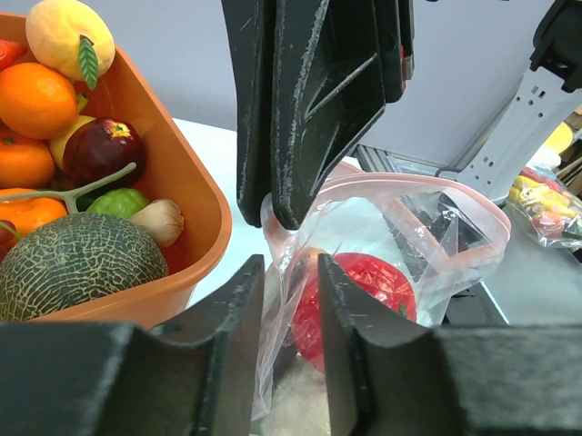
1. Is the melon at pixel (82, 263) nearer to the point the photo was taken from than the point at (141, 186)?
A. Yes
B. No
A. Yes
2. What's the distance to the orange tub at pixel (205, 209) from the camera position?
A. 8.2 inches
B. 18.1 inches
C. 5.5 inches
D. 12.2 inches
D. 12.2 inches
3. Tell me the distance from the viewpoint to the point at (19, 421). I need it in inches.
1.1 inches
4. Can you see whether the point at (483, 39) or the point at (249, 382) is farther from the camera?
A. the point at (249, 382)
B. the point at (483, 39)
B. the point at (483, 39)
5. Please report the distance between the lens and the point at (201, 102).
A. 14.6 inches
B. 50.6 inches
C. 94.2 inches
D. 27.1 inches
D. 27.1 inches
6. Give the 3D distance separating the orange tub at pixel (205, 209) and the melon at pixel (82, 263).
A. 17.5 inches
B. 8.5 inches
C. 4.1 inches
C. 4.1 inches
